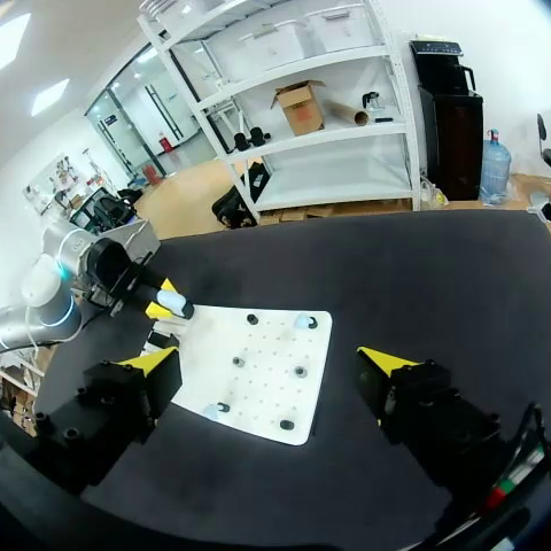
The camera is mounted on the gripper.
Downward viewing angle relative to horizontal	46°
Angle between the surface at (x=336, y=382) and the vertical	90°
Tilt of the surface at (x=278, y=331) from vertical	89°
